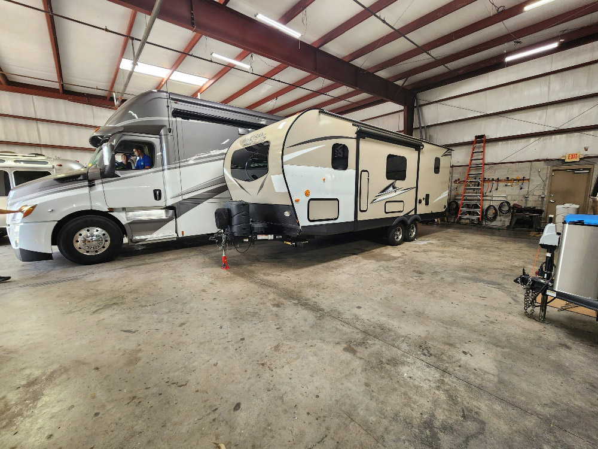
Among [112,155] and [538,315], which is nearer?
[538,315]

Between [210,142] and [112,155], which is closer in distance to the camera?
[112,155]

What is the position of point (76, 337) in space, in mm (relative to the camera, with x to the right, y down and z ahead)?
(-2146, 1092, 2350)

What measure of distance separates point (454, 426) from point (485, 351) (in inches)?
39.4

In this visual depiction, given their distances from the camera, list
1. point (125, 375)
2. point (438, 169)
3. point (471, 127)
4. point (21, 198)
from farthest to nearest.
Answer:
point (471, 127) > point (438, 169) > point (21, 198) > point (125, 375)

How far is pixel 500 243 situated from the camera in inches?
259

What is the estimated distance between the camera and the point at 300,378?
5.99 feet

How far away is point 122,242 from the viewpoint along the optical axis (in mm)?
4848

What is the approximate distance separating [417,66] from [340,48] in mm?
3496

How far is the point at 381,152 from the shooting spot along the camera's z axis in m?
5.20

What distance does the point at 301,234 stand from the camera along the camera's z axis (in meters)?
4.14

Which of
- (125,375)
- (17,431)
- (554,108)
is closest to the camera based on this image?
(17,431)

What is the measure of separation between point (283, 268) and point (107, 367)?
279cm

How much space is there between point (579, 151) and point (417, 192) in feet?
21.9

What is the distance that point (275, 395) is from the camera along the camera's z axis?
168cm

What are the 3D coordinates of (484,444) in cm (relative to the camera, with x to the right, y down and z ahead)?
(103, 122, 136)

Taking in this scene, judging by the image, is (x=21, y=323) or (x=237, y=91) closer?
(x=21, y=323)

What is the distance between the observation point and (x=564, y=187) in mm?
8484

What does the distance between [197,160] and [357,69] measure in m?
7.35

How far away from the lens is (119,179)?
4660 mm

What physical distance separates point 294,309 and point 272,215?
2000mm

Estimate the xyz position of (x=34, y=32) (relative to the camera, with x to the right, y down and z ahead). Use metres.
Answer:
(-7.62, -5.55, 7.04)

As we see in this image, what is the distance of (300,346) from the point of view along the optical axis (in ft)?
7.27
